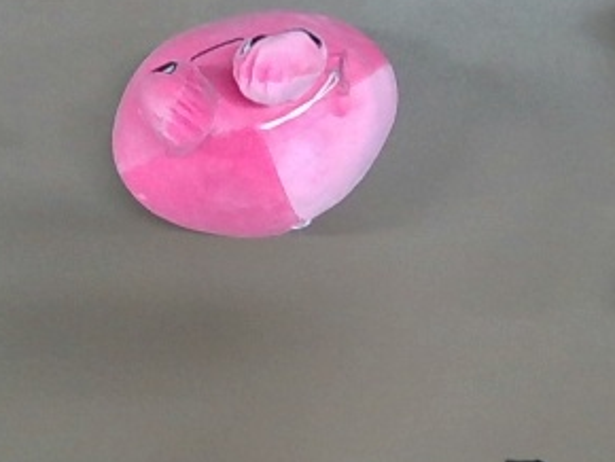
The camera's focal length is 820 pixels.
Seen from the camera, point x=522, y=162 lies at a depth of 62 centimeters.
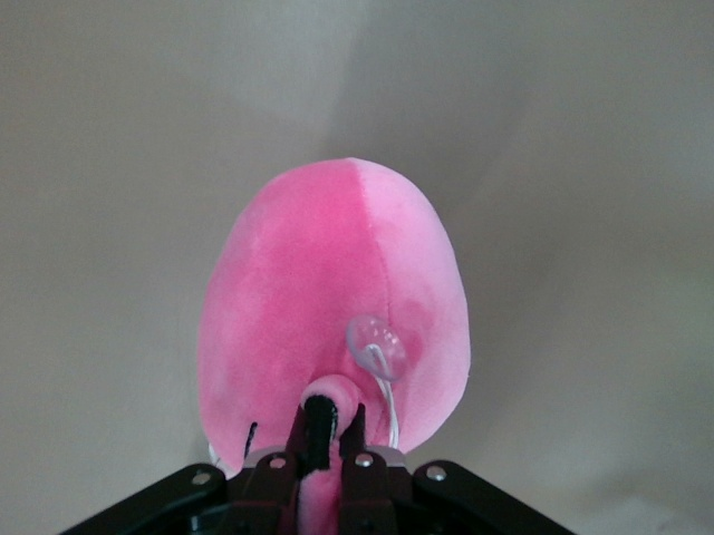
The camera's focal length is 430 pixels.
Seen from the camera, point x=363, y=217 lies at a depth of 17 centimeters.
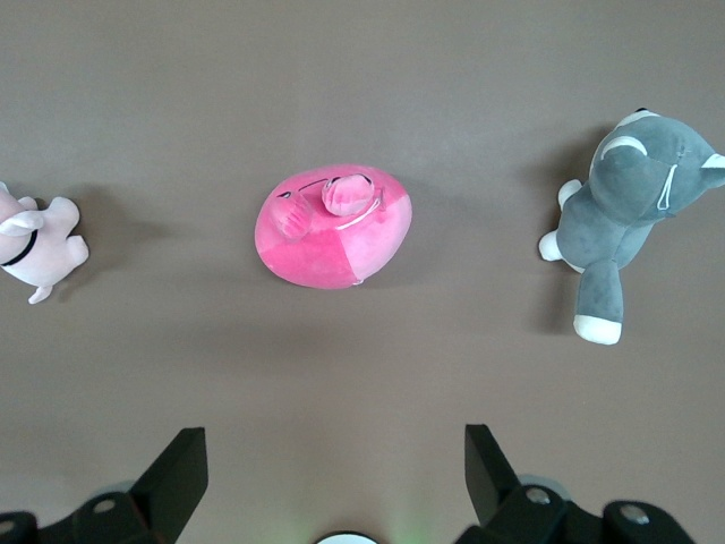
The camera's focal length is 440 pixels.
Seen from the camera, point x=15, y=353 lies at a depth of 65 centimeters.
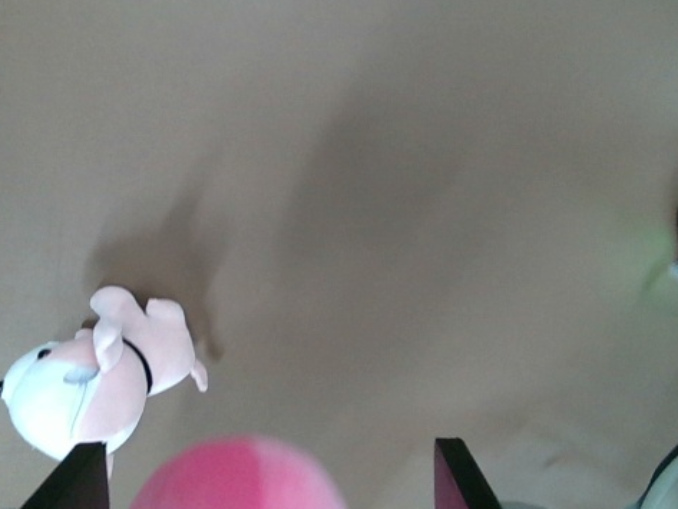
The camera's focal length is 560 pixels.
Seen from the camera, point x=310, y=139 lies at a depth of 53 centimeters.
